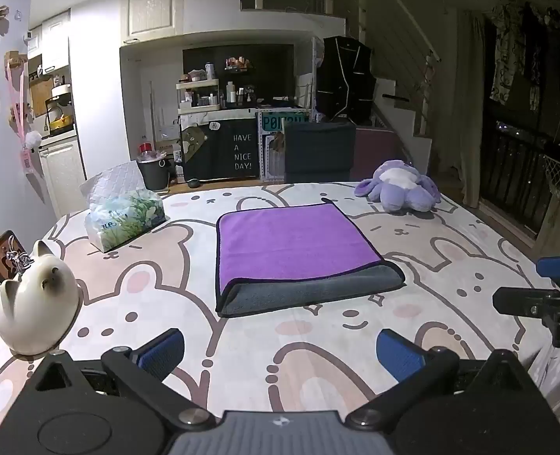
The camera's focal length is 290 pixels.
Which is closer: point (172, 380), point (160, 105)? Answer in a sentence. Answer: I'd say point (172, 380).
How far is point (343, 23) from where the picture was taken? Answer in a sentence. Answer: It's roughly 5.9ft from the lens.
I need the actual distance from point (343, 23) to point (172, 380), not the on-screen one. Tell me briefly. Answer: Somewhere around 7.8ft.
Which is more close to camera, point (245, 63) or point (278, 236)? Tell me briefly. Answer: Closer: point (278, 236)
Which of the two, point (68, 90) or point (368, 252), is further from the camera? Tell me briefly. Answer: Looks like point (68, 90).
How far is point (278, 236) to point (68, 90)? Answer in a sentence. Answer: I'd say 7.6ft.
